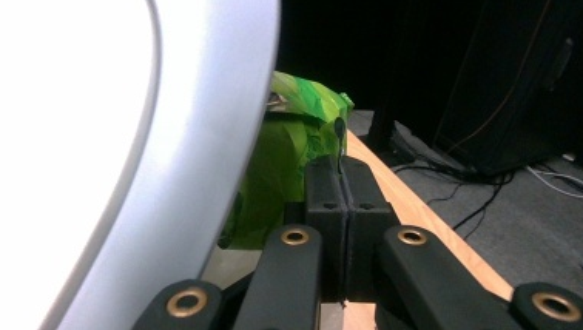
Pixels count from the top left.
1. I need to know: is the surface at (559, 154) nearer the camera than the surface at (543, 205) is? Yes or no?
no
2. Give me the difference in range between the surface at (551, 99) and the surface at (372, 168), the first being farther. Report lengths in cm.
78.7 cm
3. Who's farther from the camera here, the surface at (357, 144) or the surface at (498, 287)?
the surface at (357, 144)
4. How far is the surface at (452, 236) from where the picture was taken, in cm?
51.1 cm
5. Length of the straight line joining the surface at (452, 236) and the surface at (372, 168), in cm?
19.3 cm
